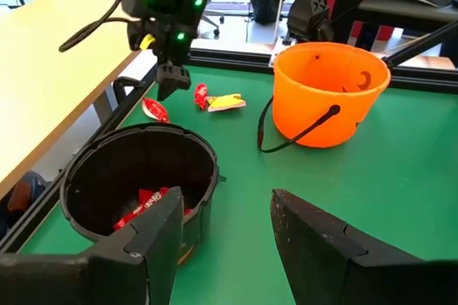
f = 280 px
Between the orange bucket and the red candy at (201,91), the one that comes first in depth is the orange bucket.
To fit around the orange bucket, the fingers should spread fifteen centimetres.
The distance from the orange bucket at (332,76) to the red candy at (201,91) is twenty-seven centimetres.
